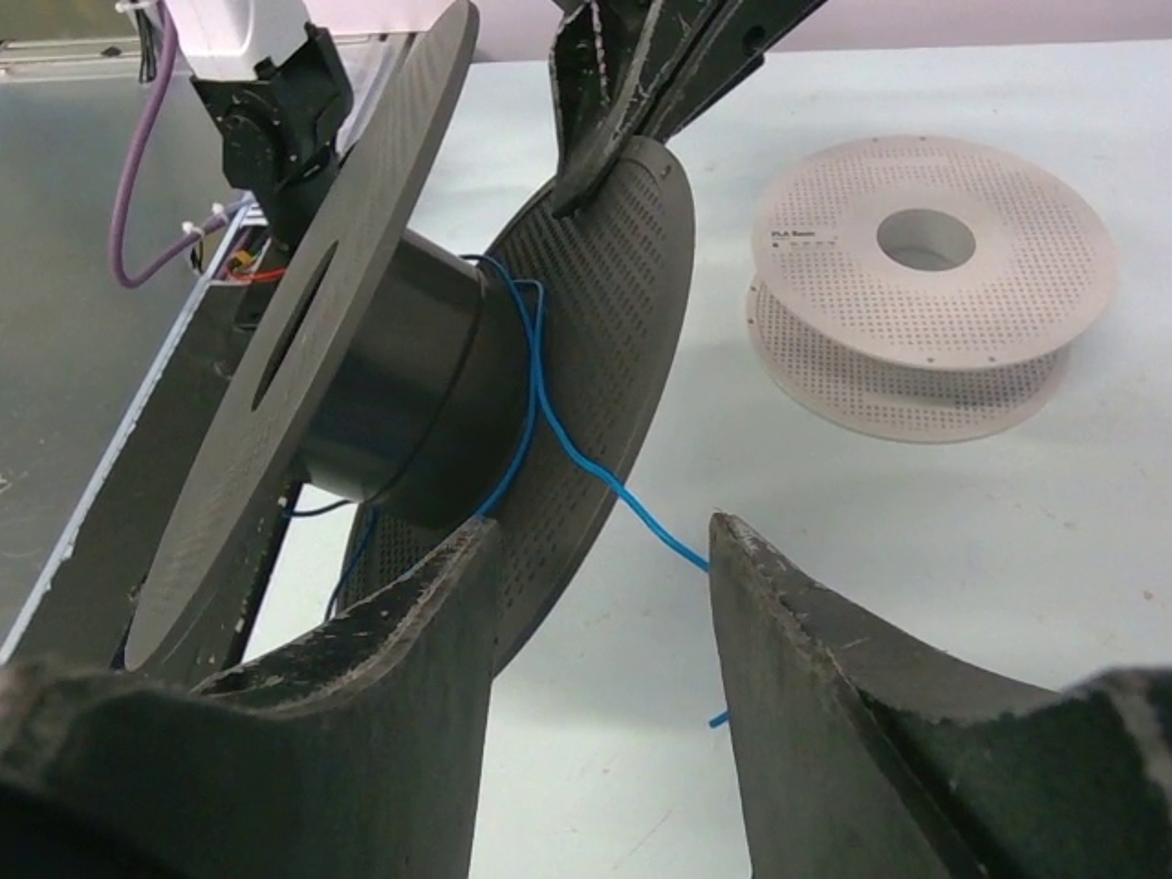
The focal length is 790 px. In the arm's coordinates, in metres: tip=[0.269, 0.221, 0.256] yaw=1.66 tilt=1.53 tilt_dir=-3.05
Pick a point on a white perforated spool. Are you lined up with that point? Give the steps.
White perforated spool: pixel (883, 196)
Spot straight below the gripper: (632, 816)
Error right in the image ≈ 0.160 m
Error up in the image ≈ 0.329 m
Image right, in the arm's axes = (cos(yaw), sin(yaw)) = (cos(1.66), sin(1.66)) = (-0.089, 0.996)
Image up, in the arm's axes = (-sin(yaw), cos(yaw)) = (-0.996, -0.089)
Move = error right × image right + error up × image up = 0.160 × (-0.089, 0.996) + 0.329 × (-0.996, -0.089) = (-0.342, 0.130) m
Goal = tip + move = (0.269, 0.221) + (-0.342, 0.130) = (-0.073, 0.351) m
Distance to move = √((-0.342)² + 0.130²) = 0.366 m
Lined up (within 0.02 m)? 0.366 ≥ 0.02, so no
